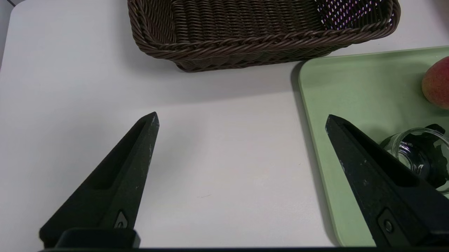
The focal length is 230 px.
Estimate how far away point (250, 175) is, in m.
0.291
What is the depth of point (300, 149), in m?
0.303
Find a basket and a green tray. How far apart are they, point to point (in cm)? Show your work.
Basket: pixel (208, 34), depth ≈ 34.3 cm
Green tray: pixel (362, 88), depth ≈ 33.1 cm
Offset across the image ≈ 24.3 cm
Depth offset = 34.3 − 33.1 = 1.2 cm
Straight-line distance = √(offset across the image² + depth offset²) = √(24.3² + 1.2²) = 24.3 cm
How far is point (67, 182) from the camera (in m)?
0.282
